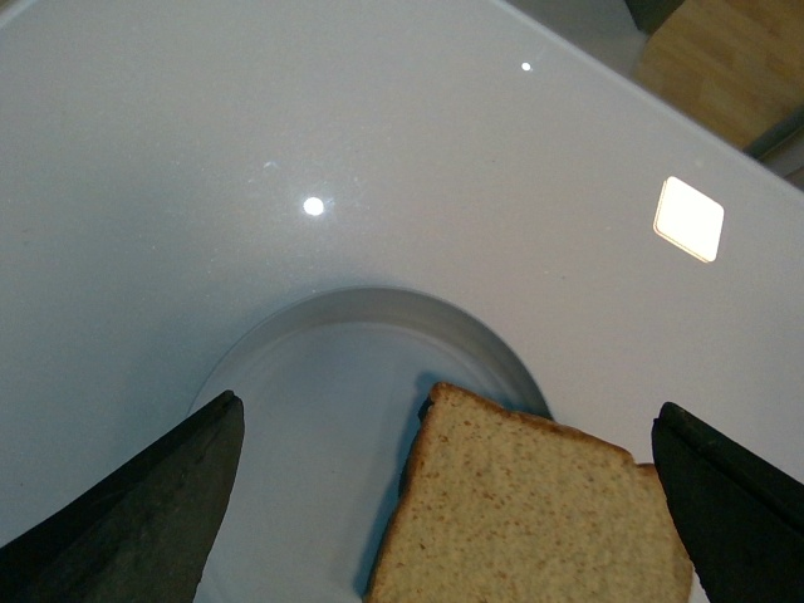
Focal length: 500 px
the bread position wrt fingertips: 5.6 centimeters to the right; 14.2 centimeters down; 8.5 centimeters forward
approach-axis distance from fingertips to the plate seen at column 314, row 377: 14.0 centimeters
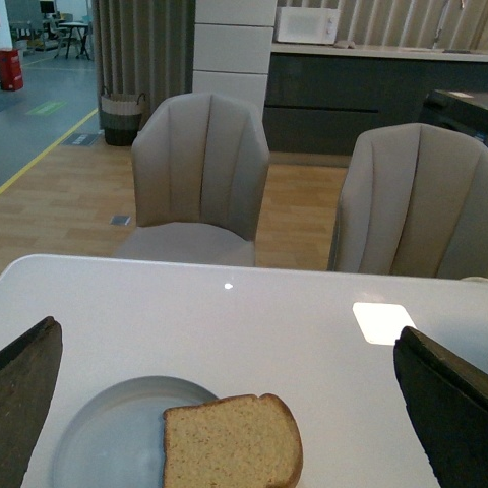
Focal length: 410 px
the plate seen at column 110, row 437 position wrt fingertips: 9.9 centimeters to the left; 34.3 centimeters down; 21.2 centimeters forward
approach-axis distance from fingertips to the bread: 18.2 centimeters
